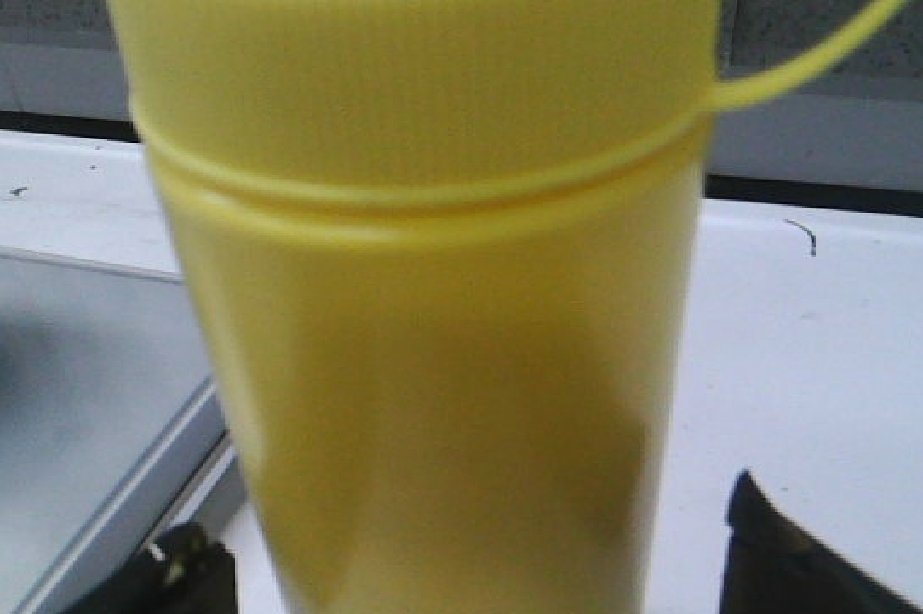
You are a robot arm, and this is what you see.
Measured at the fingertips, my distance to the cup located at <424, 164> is 6.5cm.
